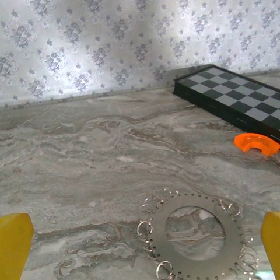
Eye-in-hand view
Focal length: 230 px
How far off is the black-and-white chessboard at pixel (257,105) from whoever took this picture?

About 52.7 centimetres.

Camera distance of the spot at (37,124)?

About 53.5 centimetres.

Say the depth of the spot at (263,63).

About 78.2 centimetres.

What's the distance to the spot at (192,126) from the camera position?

About 53.1 centimetres.

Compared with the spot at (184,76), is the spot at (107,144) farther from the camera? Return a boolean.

False

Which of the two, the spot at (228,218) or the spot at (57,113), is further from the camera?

The spot at (57,113).

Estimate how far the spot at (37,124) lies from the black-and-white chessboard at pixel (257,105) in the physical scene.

About 51.4 centimetres.

